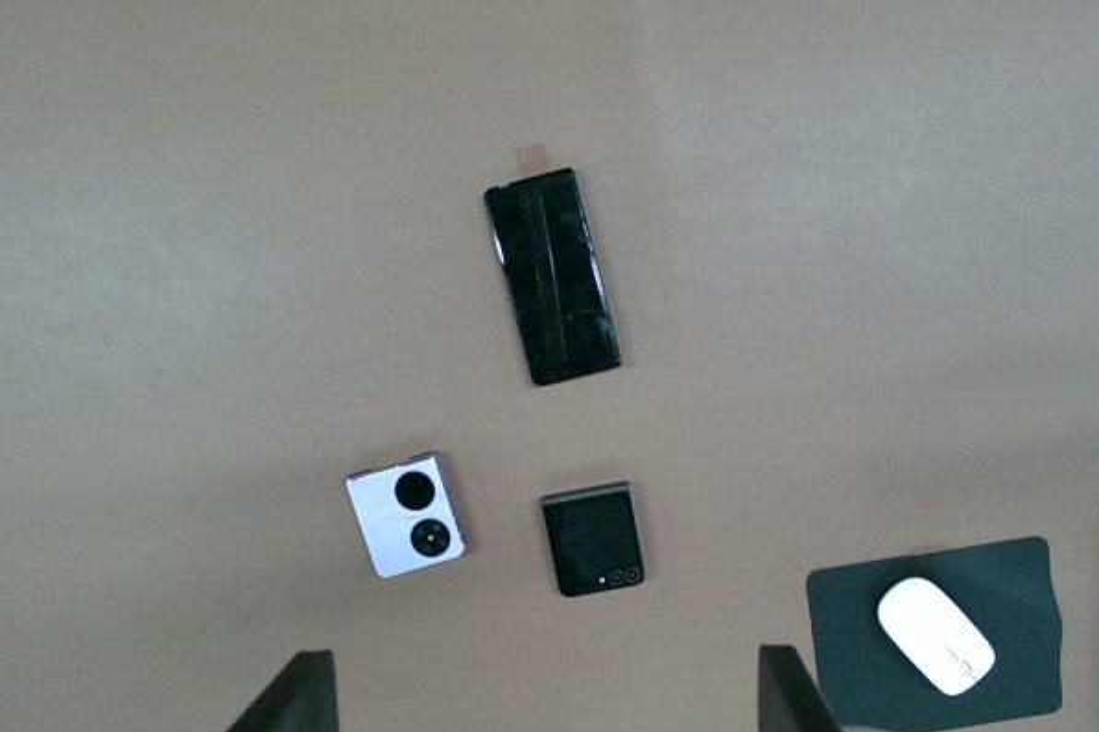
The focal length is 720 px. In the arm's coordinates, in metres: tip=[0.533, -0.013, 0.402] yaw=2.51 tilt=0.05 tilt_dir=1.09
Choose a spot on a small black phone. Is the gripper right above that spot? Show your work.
Small black phone: pixel (539, 216)
Going straight down, the gripper lands at: (579, 400)
Error right in the image ≈ -0.026 m
Error up in the image ≈ 0.142 m
Image right, in the arm's axes = (cos(yaw), sin(yaw)) = (cos(2.51), sin(2.51)) = (-0.807, 0.590)
Image up, in the arm's axes = (-sin(yaw), cos(yaw)) = (-0.590, -0.807)
Move = error right × image right + error up × image up = -0.026 × (-0.807, 0.590) + 0.142 × (-0.590, -0.807) = (-0.063, -0.130) m
New position = tip + move = (0.533, -0.013) + (-0.063, -0.130) = (0.470, -0.143) m
Length of the move = √((-0.063)² + (-0.130)²) = 0.144 m
Lined up (within 0.02 m)? 0.144 ≥ 0.02, so no
